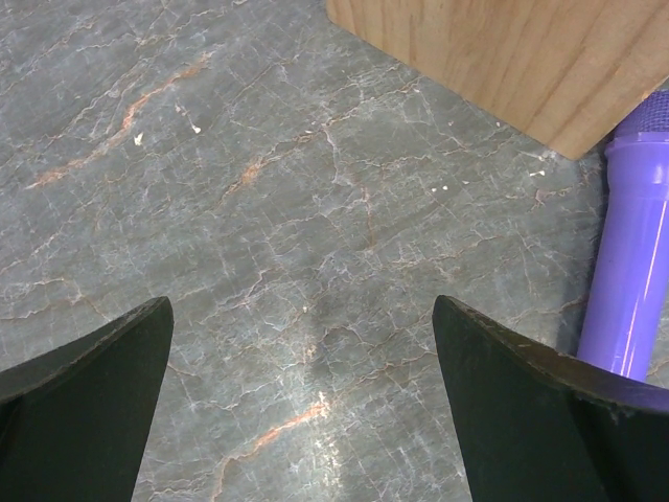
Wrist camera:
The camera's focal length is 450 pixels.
whats the distance to the purple toy microphone from the gripper fingers
In millimetres, please. Roughly is fine.
=> Approx. 219 millimeters.
